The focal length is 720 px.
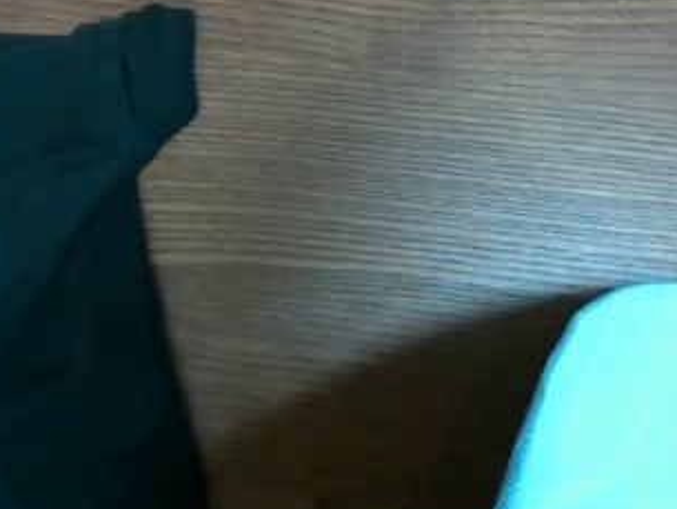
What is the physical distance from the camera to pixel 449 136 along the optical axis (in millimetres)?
294

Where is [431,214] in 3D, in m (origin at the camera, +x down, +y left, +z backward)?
(-0.016, -0.038, -0.292)

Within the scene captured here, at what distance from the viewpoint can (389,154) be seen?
295 millimetres

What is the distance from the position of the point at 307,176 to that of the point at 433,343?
0.277 ft

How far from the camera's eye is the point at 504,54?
0.295 metres

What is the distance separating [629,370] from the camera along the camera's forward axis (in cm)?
27.3

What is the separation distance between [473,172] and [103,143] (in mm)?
145

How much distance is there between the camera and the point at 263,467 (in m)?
0.287

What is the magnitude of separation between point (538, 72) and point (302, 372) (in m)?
0.155

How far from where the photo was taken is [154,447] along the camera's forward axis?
0.286 m

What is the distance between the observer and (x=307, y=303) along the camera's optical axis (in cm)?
29.2

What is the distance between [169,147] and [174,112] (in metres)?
0.015

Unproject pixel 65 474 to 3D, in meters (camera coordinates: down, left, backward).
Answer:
(0.086, 0.105, -0.285)

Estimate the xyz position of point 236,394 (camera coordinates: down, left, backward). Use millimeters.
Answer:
(56, 40, -291)

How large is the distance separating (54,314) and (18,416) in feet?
0.137

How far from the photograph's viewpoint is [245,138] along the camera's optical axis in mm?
300

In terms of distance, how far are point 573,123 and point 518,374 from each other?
4.13 inches

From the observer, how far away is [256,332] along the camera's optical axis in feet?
0.959
